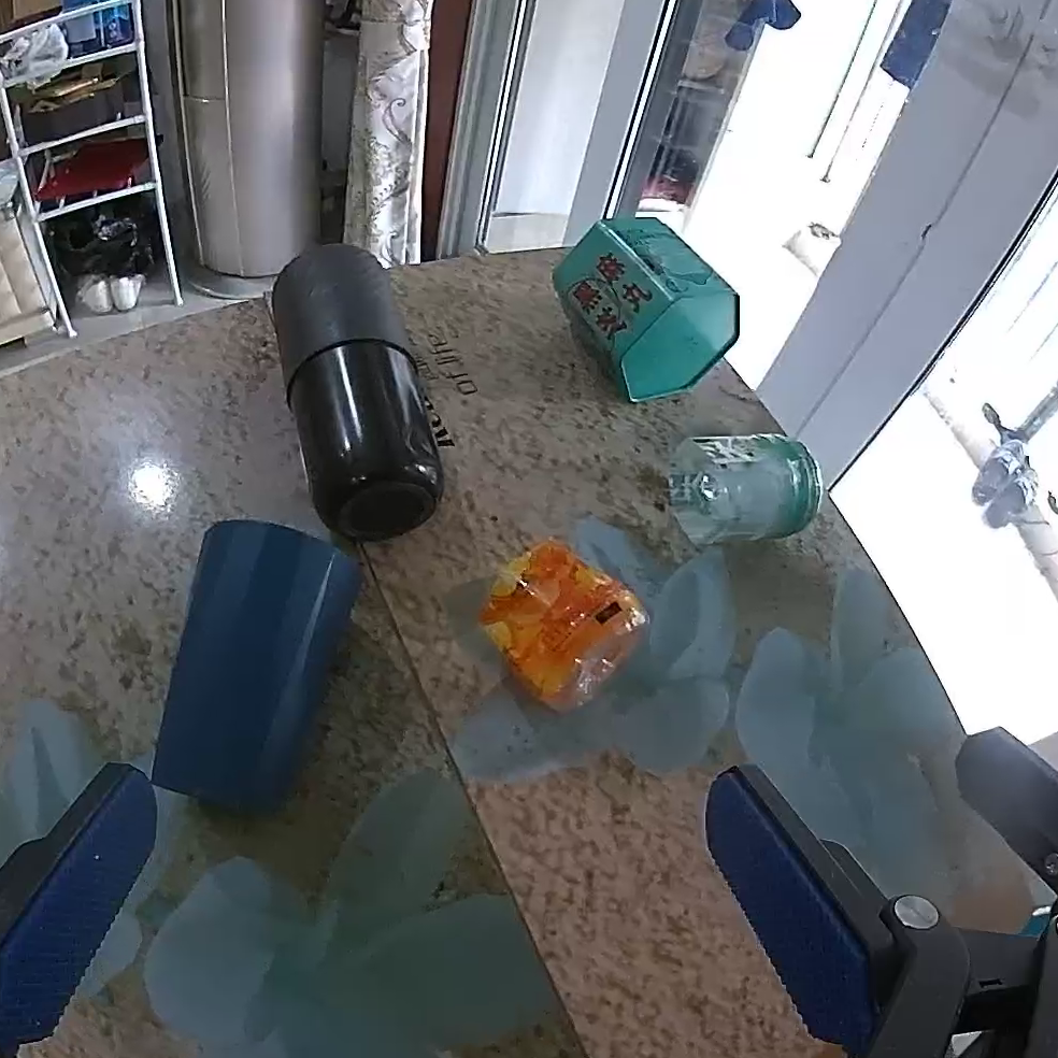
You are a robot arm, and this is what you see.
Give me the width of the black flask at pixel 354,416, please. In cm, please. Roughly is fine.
7
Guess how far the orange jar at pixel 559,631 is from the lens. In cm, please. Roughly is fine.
28
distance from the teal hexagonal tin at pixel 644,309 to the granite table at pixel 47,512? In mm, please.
378
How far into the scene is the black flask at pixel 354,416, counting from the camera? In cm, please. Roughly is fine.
31
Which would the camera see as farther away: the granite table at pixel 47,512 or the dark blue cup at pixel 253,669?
granite table
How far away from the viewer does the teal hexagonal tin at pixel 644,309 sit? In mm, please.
363
